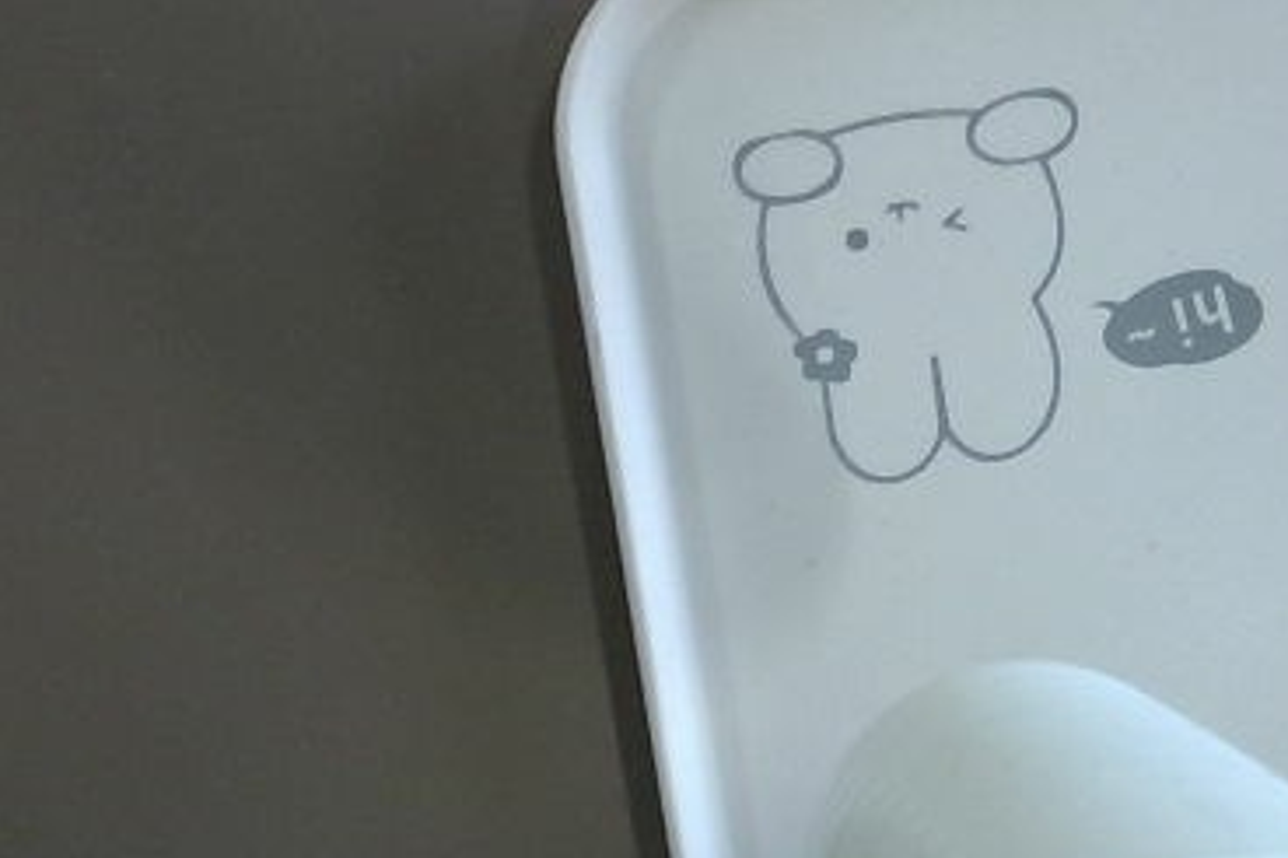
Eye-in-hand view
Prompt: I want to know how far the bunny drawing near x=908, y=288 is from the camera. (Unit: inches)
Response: About 11.1 in from the camera.

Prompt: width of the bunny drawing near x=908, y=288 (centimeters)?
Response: That'd be about 5.0 cm.

